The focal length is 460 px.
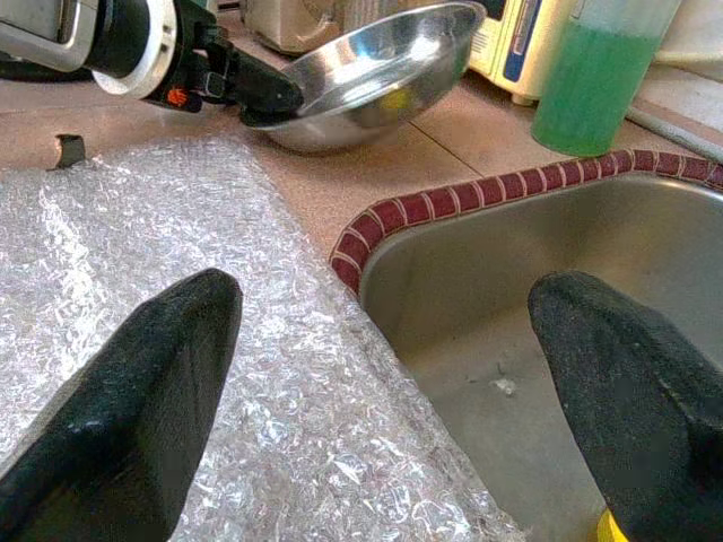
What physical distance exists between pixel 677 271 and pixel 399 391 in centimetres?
33.1

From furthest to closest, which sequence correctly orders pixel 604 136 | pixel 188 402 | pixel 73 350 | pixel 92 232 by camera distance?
pixel 604 136, pixel 92 232, pixel 73 350, pixel 188 402

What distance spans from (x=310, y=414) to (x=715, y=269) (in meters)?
0.357

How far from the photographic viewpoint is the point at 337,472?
0.118 m

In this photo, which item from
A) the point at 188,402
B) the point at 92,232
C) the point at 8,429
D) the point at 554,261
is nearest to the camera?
the point at 188,402

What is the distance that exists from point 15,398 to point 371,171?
0.700 ft

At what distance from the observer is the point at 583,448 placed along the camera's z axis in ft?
0.267

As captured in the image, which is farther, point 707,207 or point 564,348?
point 707,207

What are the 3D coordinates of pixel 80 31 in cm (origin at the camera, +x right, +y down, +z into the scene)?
(-13.3, -11.1, 21.4)

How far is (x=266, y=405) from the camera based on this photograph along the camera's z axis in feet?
0.435

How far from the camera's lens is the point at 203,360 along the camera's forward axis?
78 mm

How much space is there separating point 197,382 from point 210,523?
53 mm

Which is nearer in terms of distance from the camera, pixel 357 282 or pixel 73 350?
pixel 73 350

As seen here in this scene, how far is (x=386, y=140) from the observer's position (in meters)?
0.321

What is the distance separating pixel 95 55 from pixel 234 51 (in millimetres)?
73

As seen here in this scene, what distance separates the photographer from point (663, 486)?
0.062m

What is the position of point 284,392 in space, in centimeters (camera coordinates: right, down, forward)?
(-2.3, 3.8, 13.6)

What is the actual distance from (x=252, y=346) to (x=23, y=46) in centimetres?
18.3

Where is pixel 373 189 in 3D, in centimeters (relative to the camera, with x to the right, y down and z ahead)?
(0.7, -4.6, 27.2)

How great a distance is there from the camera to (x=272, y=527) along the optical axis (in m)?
0.107

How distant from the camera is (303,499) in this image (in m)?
0.112

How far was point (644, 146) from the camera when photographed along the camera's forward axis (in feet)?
1.191
